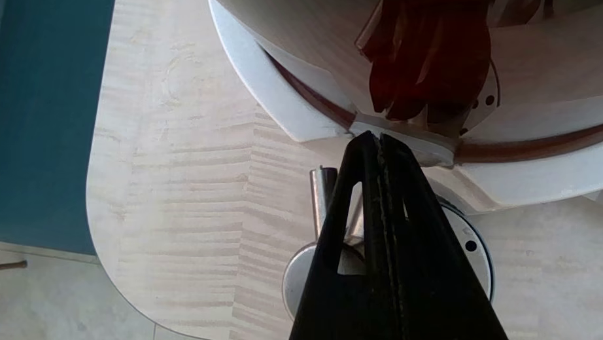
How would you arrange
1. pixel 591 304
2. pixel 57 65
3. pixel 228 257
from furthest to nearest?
pixel 57 65 → pixel 228 257 → pixel 591 304

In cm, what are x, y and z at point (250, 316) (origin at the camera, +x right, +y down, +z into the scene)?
(-4.7, 13.5, 39.4)

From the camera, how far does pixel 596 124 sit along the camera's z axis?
0.118 m

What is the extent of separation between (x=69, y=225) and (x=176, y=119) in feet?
1.774

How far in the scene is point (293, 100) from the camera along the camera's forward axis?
5.28 inches

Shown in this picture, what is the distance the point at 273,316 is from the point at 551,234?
24.6cm

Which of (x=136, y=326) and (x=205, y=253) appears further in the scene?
(x=136, y=326)

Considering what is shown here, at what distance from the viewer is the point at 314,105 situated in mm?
131

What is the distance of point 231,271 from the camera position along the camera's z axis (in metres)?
0.405

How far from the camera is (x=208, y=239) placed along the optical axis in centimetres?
41.7

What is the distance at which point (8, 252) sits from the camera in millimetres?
1487

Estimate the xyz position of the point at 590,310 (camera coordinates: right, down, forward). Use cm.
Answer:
(21.9, 10.7, 30.1)

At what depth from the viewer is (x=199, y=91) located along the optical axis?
0.440 m

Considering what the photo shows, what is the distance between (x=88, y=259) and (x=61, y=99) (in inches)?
25.99

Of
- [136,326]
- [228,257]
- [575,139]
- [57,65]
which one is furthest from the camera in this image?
[136,326]

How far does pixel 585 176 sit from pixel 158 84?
0.420m

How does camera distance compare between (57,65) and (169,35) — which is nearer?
(169,35)

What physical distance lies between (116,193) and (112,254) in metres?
0.063

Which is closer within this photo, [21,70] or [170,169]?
[170,169]

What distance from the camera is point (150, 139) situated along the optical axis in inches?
17.79

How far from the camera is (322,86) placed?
0.394 ft

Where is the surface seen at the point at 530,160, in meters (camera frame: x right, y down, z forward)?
(0.074, -0.003, 0.129)

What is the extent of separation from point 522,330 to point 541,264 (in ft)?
0.174
